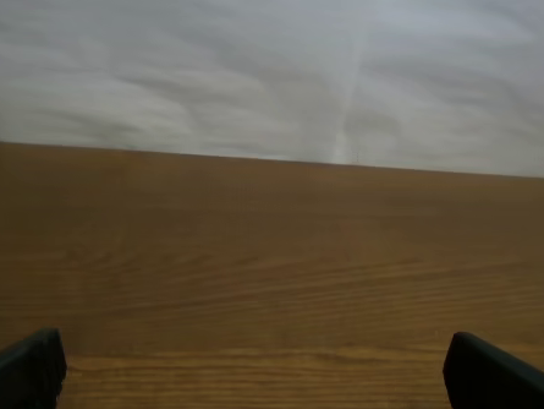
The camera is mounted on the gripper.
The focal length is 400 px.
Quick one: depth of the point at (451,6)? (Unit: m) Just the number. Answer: 0.581
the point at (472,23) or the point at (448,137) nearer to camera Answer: point at (472,23)
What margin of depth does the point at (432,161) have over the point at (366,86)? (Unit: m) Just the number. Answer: 0.095
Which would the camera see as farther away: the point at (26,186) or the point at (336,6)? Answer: point at (336,6)
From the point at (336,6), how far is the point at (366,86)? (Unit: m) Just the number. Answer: 0.126
